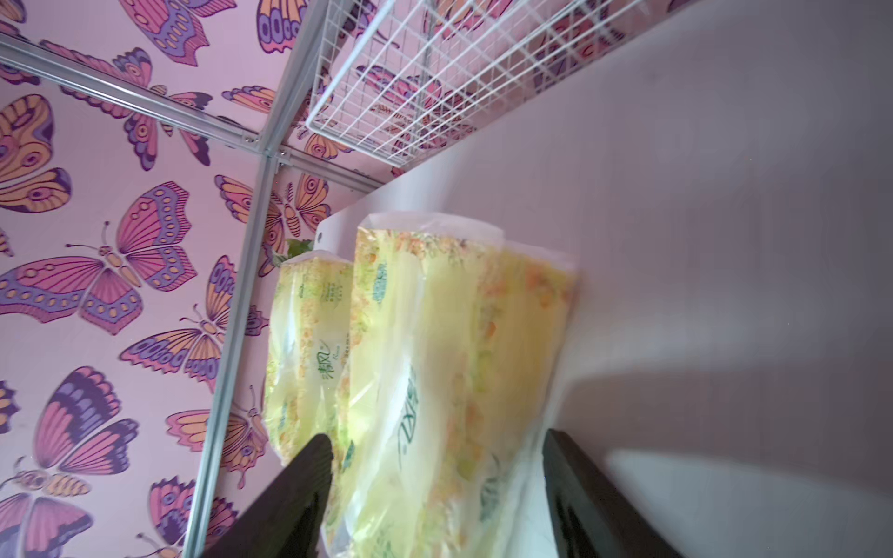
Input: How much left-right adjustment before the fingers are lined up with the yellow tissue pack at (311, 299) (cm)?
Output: left 8.4
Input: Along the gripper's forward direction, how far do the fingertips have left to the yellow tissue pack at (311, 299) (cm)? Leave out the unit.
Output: 11.2
